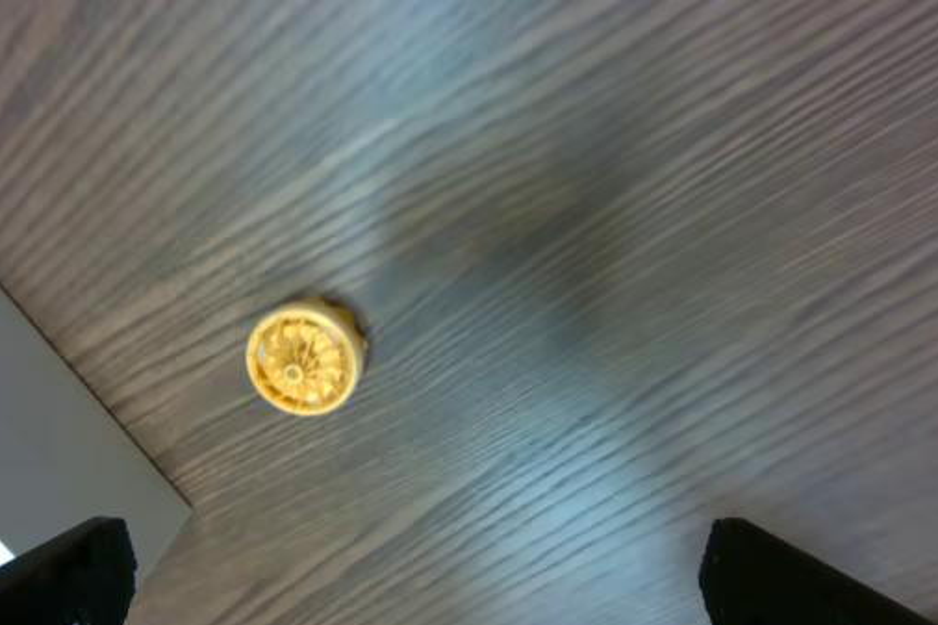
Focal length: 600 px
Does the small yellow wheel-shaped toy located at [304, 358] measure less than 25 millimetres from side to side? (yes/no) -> No
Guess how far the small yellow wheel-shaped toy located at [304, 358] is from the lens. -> Approx. 0.265 metres
